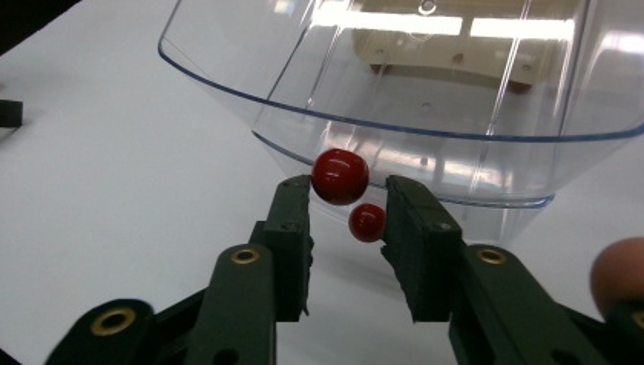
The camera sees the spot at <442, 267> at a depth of 73 mm.
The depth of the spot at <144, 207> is 221 mm.
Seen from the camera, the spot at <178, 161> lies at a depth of 241 mm.
